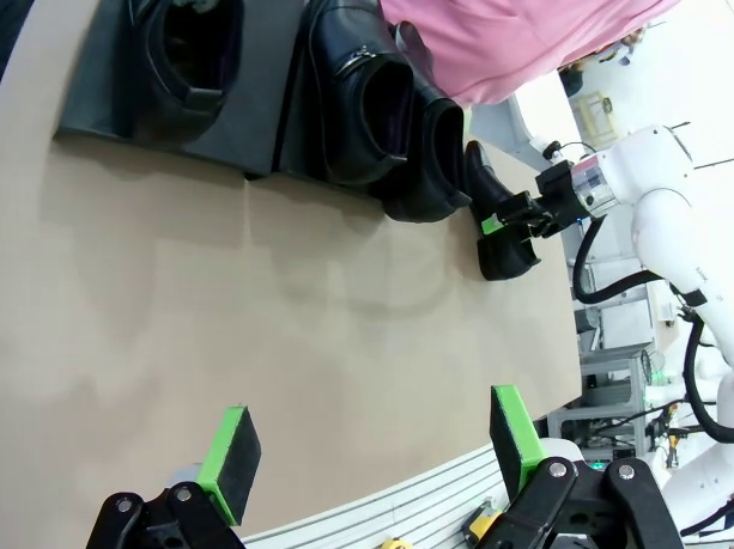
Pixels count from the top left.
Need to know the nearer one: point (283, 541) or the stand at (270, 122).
the stand at (270, 122)
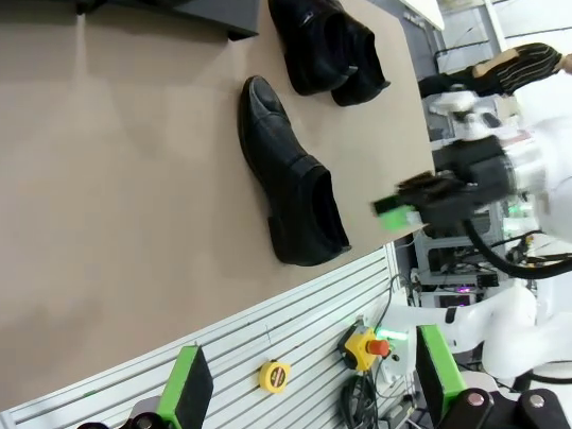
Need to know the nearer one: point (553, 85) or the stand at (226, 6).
the stand at (226, 6)
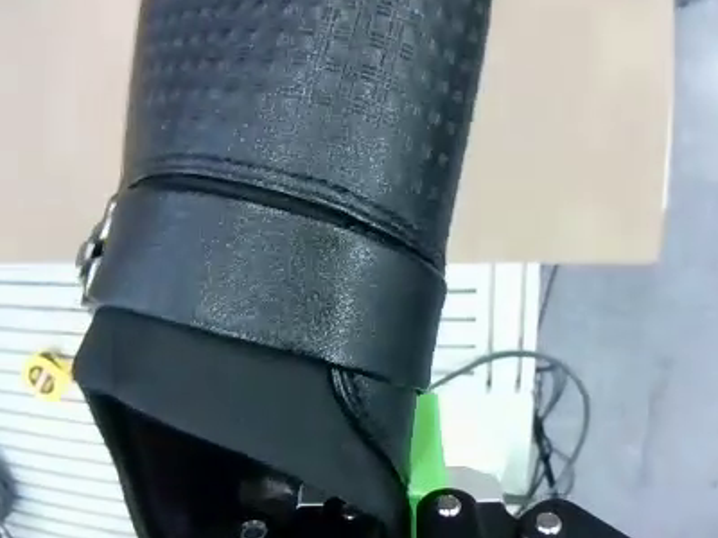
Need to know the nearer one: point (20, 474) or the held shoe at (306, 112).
the held shoe at (306, 112)
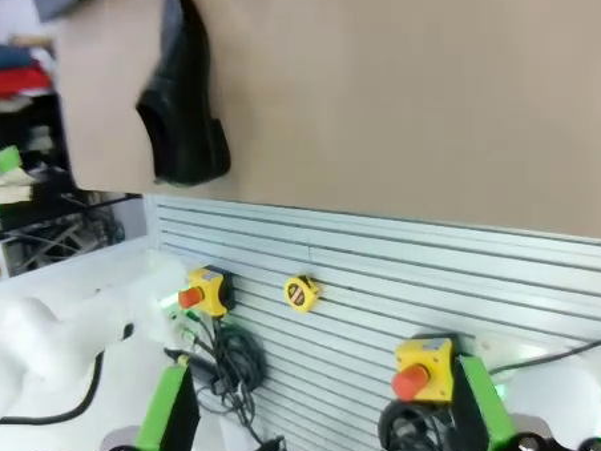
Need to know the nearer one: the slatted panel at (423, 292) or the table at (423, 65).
the table
